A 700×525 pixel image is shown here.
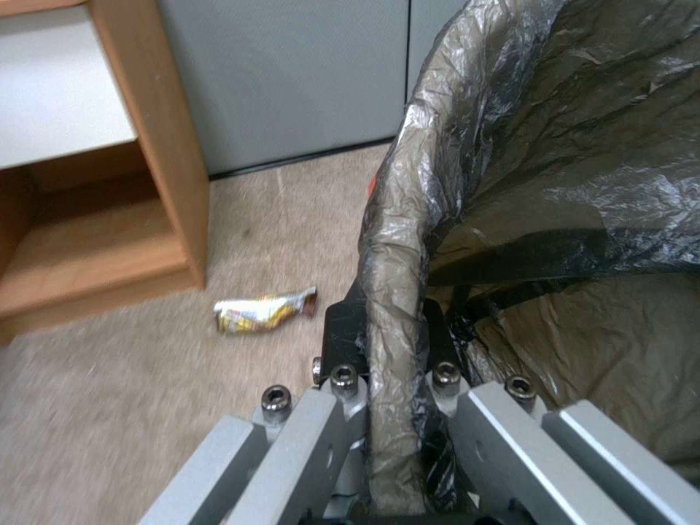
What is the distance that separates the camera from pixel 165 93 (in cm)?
72.7

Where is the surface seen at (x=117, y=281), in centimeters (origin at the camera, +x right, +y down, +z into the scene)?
(-48.4, 2.6, 73.9)

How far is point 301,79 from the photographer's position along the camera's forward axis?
900 millimetres

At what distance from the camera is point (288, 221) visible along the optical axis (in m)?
0.914

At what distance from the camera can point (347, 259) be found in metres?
0.821

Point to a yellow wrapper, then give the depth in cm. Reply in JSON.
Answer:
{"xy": [262, 310], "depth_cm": 73.6}

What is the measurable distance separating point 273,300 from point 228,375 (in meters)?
0.147

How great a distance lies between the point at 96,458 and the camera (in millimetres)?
601

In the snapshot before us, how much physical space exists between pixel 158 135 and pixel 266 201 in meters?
0.344

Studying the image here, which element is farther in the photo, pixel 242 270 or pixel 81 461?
pixel 242 270

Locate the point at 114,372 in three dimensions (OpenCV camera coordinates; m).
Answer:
(-0.464, 0.161, 0.698)

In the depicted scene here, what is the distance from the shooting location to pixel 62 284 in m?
0.738

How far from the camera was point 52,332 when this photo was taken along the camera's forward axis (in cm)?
76.1

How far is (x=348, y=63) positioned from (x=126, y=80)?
0.527 m

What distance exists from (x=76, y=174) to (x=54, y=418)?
48.6cm

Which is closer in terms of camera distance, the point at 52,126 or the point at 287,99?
the point at 52,126

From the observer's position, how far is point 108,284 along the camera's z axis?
0.738 m
